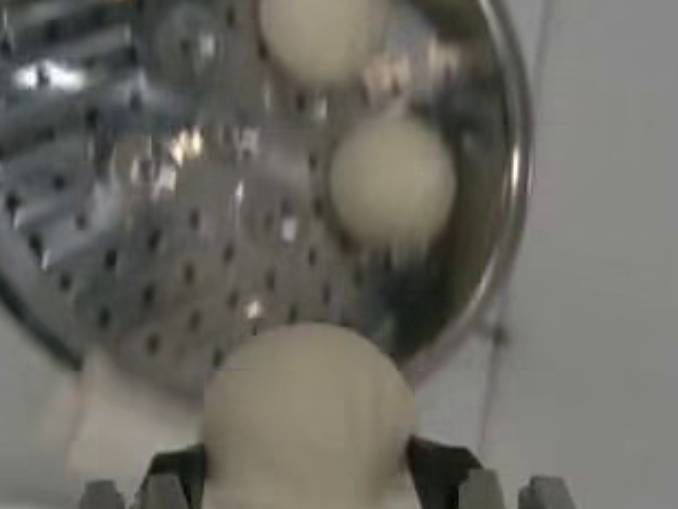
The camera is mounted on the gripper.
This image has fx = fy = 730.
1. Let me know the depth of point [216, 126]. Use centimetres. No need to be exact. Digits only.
39
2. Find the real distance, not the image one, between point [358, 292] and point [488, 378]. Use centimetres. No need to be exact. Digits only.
27
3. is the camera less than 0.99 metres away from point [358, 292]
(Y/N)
Y
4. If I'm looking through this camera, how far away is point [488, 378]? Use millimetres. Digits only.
639
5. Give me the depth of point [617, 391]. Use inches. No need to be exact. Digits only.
21
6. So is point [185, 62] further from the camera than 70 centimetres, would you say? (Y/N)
N
